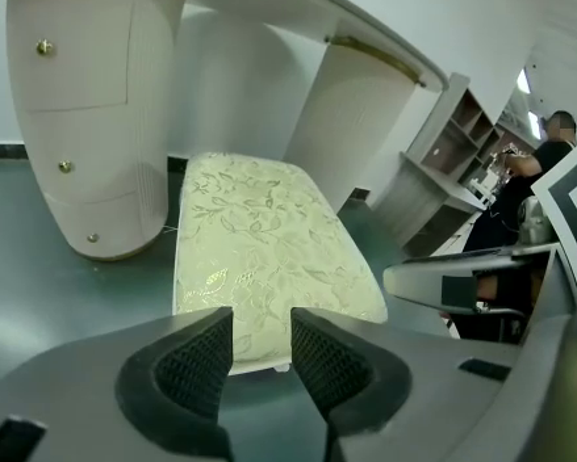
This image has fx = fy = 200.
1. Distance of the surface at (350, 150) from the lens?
506 millimeters.
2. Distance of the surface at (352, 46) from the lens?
343 millimeters.
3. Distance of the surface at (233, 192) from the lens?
277 millimeters.
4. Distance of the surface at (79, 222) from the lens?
310 millimeters.
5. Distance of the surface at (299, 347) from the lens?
102 millimeters.
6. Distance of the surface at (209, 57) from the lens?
513 millimeters.
